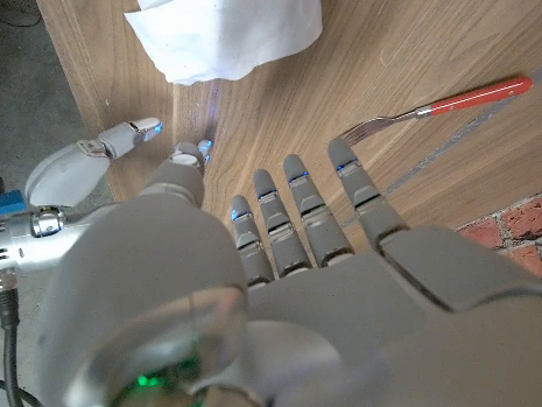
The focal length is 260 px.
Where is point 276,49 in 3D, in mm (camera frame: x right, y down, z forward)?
(5, -121, 226)

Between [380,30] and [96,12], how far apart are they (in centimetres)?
24.5

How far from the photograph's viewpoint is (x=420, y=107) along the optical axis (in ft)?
1.001

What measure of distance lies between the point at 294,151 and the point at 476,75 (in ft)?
0.688

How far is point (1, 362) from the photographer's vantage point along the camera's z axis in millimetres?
615

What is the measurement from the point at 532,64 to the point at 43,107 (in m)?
1.250

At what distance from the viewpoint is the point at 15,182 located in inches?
31.39

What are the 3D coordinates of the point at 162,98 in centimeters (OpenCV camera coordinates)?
(-12.2, -10.8, 29.4)

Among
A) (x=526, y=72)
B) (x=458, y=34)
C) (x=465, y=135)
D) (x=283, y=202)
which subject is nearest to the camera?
(x=458, y=34)

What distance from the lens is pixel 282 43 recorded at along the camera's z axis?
0.223 m

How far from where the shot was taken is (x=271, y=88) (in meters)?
0.283

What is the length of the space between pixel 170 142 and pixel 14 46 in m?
1.094

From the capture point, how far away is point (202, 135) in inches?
13.51

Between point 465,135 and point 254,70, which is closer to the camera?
point 254,70

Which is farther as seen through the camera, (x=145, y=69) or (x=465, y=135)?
(x=465, y=135)

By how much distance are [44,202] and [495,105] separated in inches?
18.23

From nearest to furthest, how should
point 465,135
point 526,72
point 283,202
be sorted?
point 526,72
point 465,135
point 283,202

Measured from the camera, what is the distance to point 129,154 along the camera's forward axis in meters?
0.374

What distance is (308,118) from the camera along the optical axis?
0.321m

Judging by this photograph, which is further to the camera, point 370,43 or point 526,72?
point 526,72

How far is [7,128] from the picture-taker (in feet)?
2.770

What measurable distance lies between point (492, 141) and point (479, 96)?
11.5 centimetres

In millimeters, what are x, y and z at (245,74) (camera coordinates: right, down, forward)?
(-24, -110, 245)
